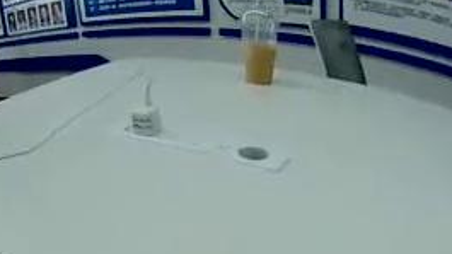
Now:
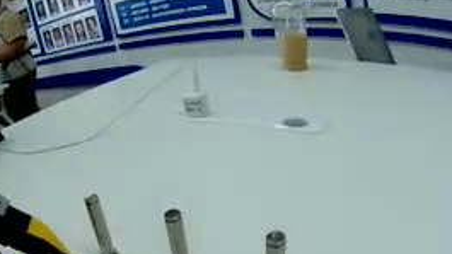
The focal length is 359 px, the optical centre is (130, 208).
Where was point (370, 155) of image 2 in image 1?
[333, 205]
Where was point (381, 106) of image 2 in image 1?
[349, 138]
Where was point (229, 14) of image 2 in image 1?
[198, 11]
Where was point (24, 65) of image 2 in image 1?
out of view
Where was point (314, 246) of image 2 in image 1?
out of view
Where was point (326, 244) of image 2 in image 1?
out of view
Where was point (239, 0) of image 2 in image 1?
out of view
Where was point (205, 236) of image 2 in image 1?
out of view
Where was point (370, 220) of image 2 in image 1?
out of view
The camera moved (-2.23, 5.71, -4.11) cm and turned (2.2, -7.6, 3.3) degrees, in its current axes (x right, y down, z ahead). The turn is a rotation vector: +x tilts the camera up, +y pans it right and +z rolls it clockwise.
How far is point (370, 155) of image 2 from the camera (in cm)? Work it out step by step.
In image 1: (333, 205)
Lens distortion: too large to triangulate
Depth by eye ~ 34.9 cm
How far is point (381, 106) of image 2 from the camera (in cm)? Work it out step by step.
In image 1: (349, 138)
Lens distortion: too large to triangulate
Depth by eye ~ 47.6 cm
